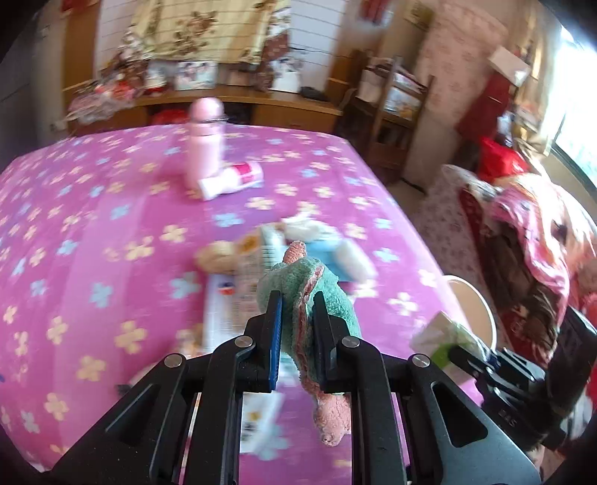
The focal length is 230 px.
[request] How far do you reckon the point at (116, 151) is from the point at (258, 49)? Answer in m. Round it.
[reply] Approximately 1.06 m
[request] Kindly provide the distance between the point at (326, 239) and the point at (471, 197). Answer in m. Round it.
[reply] Approximately 0.78 m
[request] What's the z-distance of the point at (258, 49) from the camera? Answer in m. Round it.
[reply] Approximately 0.97 m
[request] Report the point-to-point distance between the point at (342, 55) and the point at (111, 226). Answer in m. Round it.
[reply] Approximately 1.81 m
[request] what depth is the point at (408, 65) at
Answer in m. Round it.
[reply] Approximately 1.25 m
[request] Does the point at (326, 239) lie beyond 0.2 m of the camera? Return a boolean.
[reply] True
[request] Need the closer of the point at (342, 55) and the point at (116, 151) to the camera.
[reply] The point at (116, 151)
